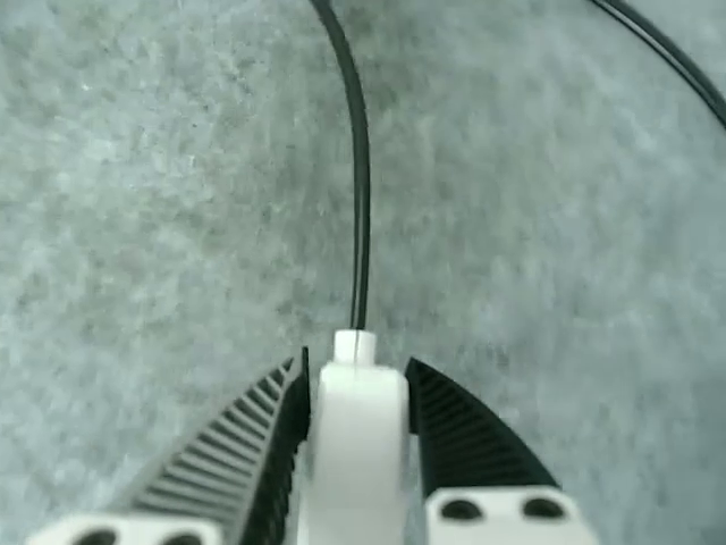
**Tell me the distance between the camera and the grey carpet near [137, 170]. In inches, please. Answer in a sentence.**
The distance from the camera to the grey carpet near [137, 170] is 5.1 inches.

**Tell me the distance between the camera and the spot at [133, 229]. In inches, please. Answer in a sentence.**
The distance from the camera to the spot at [133, 229] is 5.2 inches.

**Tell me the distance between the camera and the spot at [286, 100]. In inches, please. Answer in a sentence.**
The distance from the camera to the spot at [286, 100] is 5.0 inches.

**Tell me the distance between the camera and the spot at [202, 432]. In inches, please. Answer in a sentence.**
The distance from the camera to the spot at [202, 432] is 3.6 inches.

